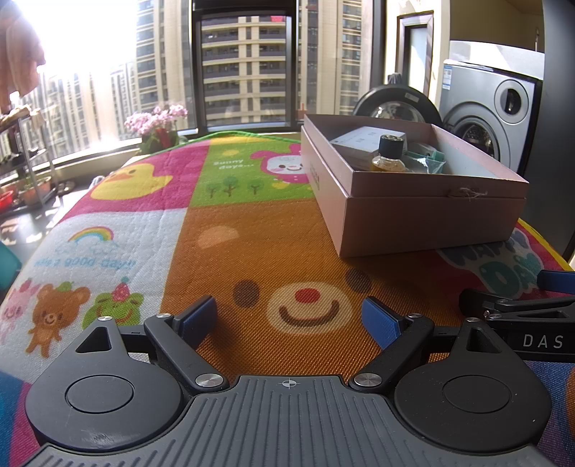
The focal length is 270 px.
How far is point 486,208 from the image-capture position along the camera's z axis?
0.179 meters

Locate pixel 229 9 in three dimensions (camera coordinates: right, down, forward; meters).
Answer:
(-0.390, -1.529, 1.290)

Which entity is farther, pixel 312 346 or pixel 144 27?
pixel 144 27

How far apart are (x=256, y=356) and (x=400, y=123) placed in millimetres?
333

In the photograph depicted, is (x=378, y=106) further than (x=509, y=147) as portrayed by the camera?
Yes

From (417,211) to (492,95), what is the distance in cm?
108.7

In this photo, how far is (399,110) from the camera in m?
1.186

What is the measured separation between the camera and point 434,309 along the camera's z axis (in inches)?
6.00

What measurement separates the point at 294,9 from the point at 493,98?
1.417m

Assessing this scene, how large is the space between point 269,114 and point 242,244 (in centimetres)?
189.3

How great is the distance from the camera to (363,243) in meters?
0.186

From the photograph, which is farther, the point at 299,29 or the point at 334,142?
the point at 299,29

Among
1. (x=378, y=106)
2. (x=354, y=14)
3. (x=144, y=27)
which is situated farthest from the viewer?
(x=354, y=14)

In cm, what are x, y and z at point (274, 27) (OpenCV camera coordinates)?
(-9.2, -146.1, 146.2)

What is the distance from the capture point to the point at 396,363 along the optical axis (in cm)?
6.7

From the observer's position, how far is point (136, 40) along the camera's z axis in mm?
1356

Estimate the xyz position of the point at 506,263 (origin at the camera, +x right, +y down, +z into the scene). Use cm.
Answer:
(19.8, 2.4, 18.3)

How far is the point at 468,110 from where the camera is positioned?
918 millimetres

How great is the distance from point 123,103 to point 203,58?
734 millimetres

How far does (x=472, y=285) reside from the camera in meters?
0.166

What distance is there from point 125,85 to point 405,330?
2285 millimetres

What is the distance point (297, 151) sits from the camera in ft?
1.246

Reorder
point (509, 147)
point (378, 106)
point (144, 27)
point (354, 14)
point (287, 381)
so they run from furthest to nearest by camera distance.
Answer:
point (354, 14)
point (144, 27)
point (378, 106)
point (509, 147)
point (287, 381)
